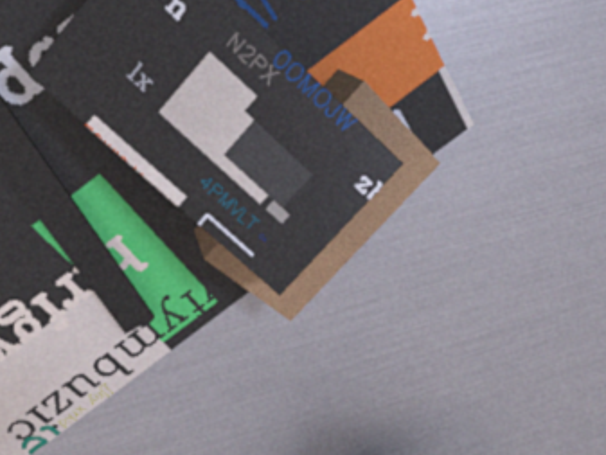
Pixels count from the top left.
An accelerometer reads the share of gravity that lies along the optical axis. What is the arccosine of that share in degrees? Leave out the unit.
28
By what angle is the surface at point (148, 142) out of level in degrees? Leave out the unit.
21
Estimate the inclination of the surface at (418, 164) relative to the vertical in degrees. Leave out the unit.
90
